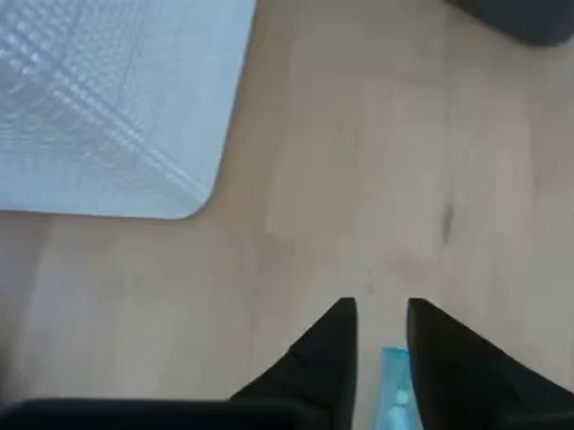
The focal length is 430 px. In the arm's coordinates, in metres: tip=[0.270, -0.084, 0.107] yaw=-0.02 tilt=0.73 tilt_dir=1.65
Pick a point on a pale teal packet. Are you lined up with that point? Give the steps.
Pale teal packet: at (393, 405)
Where the gripper would land, going straight down: (380, 360)
Offset right in the picture ~ 0.004 m
Offset up in the picture ~ -0.020 m
Picture right, in the arm's axes = (cos(yaw), sin(yaw)) = (cos(-0.02), sin(-0.02)) = (1.000, -0.020)
Picture up, in the arm's axes = (-sin(yaw), cos(yaw)) = (0.020, 1.000)
Move = offset right * picture right + offset up * picture up = 0.004 * (1.000, -0.020) + (-0.020) * (0.020, 1.000) = (0.004, -0.020) m
Target = tip + move = (0.270, -0.084) + (0.004, -0.020) = (0.274, -0.104) m
Length of the move = sqrt(0.004**2 + (-0.020)**2) = 0.02040 m
Lined up (within 0.02 m)? 0.02040 >= 0.02, so no
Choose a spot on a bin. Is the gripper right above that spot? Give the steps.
Bin: at (57, 119)
Where the gripper would land, going straight down: (380, 360)
Offset right in the picture ~ -0.108 m
Offset up in the picture ~ 0.072 m
Picture right, in the arm's axes = (cos(yaw), sin(yaw)) = (cos(-0.02), sin(-0.02)) = (1.000, -0.020)
Picture up, in the arm's axes = (-sin(yaw), cos(yaw)) = (0.020, 1.000)
Move = offset right * picture right + offset up * picture up = -0.108 * (1.000, -0.020) + 0.072 * (0.020, 1.000) = (-0.107, 0.074) m
Target = tip + move = (0.270, -0.084) + (-0.107, 0.074) = (0.163, -0.010) m
Length of the move = sqrt((-0.107)**2 + 0.074**2) = 0.130 m
Lined up (within 0.02 m)? 0.130 >= 0.02, so no
